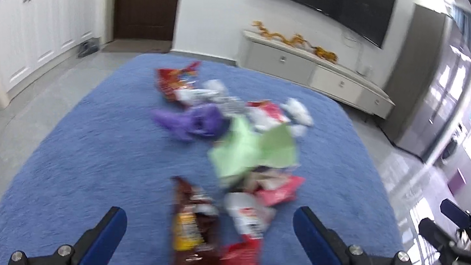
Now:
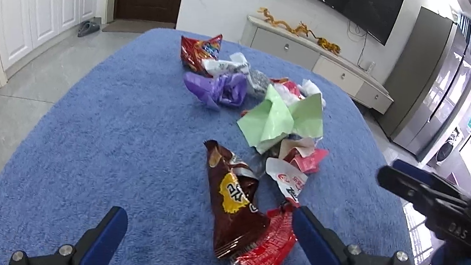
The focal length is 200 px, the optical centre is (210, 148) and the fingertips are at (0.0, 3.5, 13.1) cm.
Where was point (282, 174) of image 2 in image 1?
[248, 208]
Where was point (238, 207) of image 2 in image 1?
[193, 245]
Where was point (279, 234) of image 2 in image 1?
out of view
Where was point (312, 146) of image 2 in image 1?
[283, 175]
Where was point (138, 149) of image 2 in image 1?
[112, 184]
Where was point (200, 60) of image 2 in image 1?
[174, 90]
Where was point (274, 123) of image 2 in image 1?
[240, 156]
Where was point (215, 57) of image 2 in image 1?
[191, 86]
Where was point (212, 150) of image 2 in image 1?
[176, 187]
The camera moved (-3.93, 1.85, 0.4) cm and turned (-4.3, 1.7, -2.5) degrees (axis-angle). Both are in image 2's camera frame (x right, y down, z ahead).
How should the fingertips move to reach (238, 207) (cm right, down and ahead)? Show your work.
In image 1: (193, 245)
Lens distortion: small
Corrected for the turn = (193, 245) rotated by (4.3, -1.7, 2.5) degrees = (184, 226)
Parallax in x = 184 - 238 = -54 px
Pixels from centre = 184 - 210 = -26 px
Depth = (focal length × move right - pixels from centre × move ahead) / parallax = (200 × (-3.93) - (-26) × 0.4) / (-54) = (-786 - (-10.4)) / (-54) = -775.6 / (-54) = 14.4 cm
Right of the camera ≈ 2.1 cm
Down from the camera ≈ 4.4 cm
From the fingertips = (right, down, depth) - fingertips = (2.1, 4.4, 14.4) - (0.0, 3.5, 13.1) = (2.1, 0.9, 1.3) cm
Would the fingertips close on that exact spot? maybe
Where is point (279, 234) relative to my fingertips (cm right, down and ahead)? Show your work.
In image 1: out of view, so can't triangulate
Depth by eye ≈ 13.8 cm
Right of the camera ≈ 5.4 cm
Down from the camera ≈ 6.6 cm
From the fingertips = (right, down, depth) - fingertips = (5.4, 6.6, 13.8) - (0.0, 3.5, 13.1) = (5.4, 3.1, 0.7) cm
Would the fingertips close on that exact spot? no
